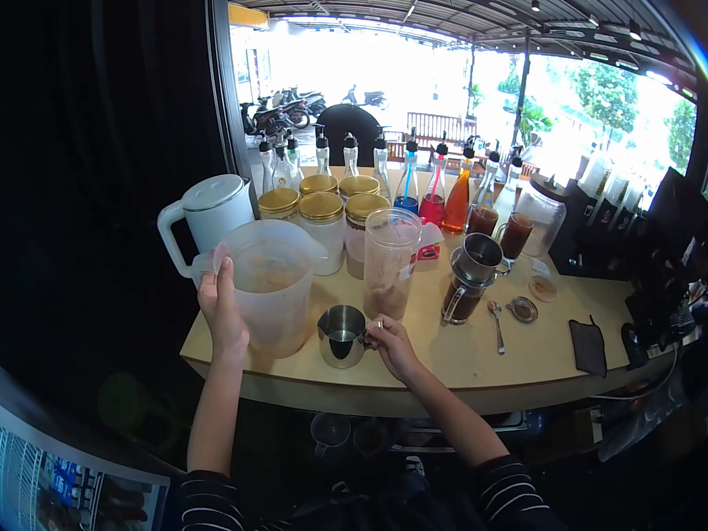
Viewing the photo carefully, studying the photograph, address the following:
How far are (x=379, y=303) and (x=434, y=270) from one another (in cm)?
20.6

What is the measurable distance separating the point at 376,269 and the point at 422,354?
194 mm

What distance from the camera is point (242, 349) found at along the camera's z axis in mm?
296

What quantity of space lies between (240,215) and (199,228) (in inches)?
3.44

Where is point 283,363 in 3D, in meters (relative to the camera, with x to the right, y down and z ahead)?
(-0.126, 0.177, 0.458)

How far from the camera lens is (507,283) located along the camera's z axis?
60.1 centimetres

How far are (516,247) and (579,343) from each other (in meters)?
0.31

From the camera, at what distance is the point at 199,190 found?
45.1cm

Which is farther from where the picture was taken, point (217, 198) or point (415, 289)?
point (415, 289)

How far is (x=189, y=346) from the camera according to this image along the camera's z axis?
0.46 metres

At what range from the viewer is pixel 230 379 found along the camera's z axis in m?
0.28

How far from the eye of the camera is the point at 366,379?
451 mm

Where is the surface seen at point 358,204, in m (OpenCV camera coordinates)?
(0.010, -0.121, 0.536)

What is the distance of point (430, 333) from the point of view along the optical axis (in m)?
0.51

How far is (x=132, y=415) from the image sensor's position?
2.591 feet

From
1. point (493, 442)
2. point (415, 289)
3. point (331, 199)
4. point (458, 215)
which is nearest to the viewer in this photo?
point (493, 442)

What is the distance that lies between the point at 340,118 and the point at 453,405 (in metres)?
1.21

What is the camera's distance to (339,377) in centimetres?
45.3

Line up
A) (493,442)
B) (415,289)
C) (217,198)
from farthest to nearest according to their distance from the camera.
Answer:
1. (415,289)
2. (217,198)
3. (493,442)

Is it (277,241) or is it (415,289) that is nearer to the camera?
(277,241)

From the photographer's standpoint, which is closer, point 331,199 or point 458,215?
point 331,199

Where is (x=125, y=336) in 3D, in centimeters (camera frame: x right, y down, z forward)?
(-94.2, 28.8, 79.9)

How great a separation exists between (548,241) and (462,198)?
311 mm
